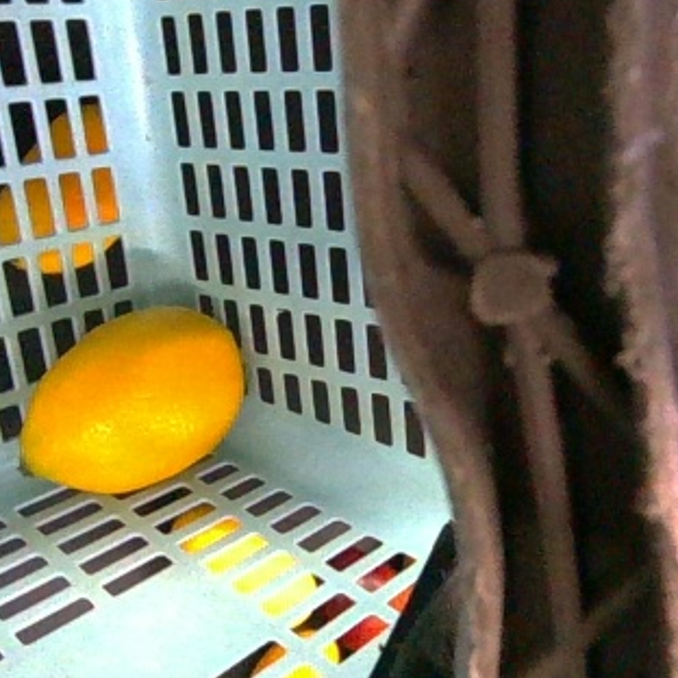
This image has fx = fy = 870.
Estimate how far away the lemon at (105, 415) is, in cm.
30.3
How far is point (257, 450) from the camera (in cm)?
34.8
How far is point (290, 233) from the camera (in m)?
0.297
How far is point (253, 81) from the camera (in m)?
0.287
